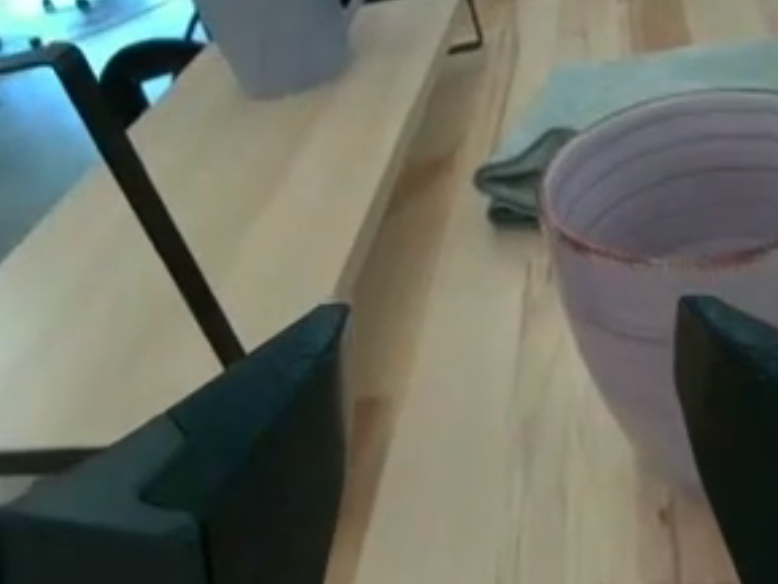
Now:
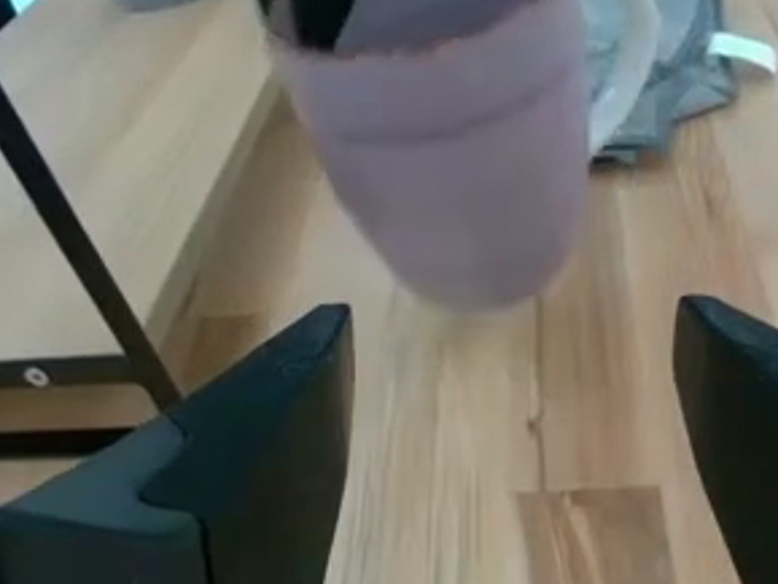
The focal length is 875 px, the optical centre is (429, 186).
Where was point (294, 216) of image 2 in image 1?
[420, 293]
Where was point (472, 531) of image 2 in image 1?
out of view
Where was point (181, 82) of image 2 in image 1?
[307, 168]
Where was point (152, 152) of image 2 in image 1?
[283, 238]
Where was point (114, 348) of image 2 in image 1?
hidden
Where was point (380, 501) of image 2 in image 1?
out of view
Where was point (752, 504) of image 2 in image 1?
on the gripper
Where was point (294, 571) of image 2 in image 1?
on the gripper
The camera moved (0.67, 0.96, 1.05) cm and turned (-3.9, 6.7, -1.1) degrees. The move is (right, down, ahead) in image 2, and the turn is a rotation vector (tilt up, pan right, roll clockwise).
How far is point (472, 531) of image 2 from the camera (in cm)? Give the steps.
In image 1: out of view, so can't triangulate
Estimated depth: about 24.3 cm
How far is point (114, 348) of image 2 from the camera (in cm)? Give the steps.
In image 1: hidden, so can't triangulate
Estimated depth: about 26.6 cm
